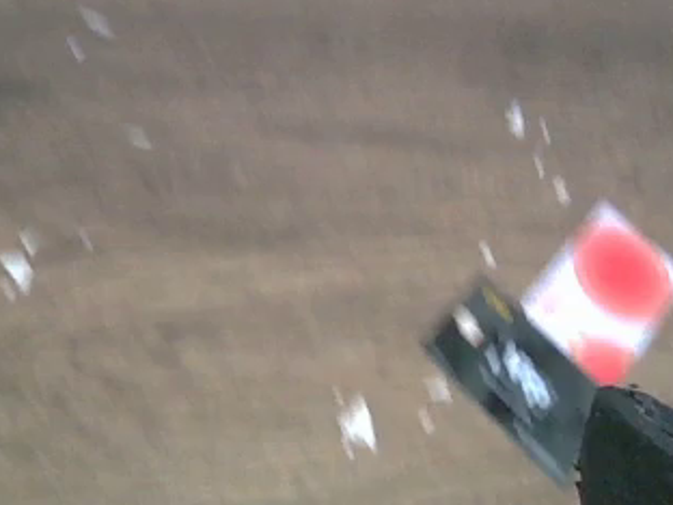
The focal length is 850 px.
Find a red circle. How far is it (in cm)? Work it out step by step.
Position in the image: (620, 270)
Opposite edges: (579, 239), (665, 307)
Size in the image = √((665 - 579)² + (307 - 239)²) = 110 px
Real size ≈ 5.4 cm
Distance = focal length · real size / size in the image = 850 · 5.4 / 110 = 41.7 cm
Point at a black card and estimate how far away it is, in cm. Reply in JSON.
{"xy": [505, 363], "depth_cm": 39.4}
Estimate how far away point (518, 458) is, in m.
0.373
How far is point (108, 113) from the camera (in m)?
0.418
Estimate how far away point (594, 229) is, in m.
0.440
